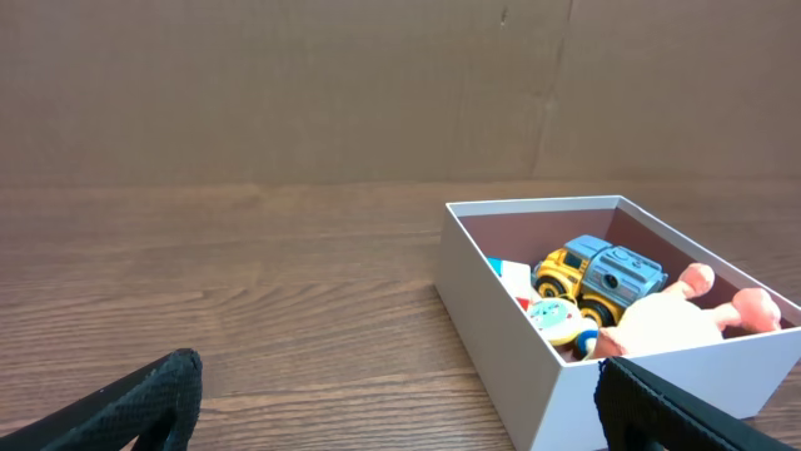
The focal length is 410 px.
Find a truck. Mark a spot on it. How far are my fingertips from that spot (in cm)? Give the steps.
Where the fingertips would meet: at (397, 371), depth ≈ 9.5 cm
Truck: at (593, 273), depth ≈ 34.4 cm
Ahead = object depth − fingertip depth = 34.4 − 9.5 = 24.9 cm
Right of the fingertips ≈ 16.4 cm
Down from the fingertips ≈ 0.6 cm
Straight-line distance = √(ahead² + right² + down²) = √(24.9² + 16.4² + 0.6²) = 29.8 cm
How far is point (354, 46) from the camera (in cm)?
51.9
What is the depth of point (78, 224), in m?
0.456
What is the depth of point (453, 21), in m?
0.530
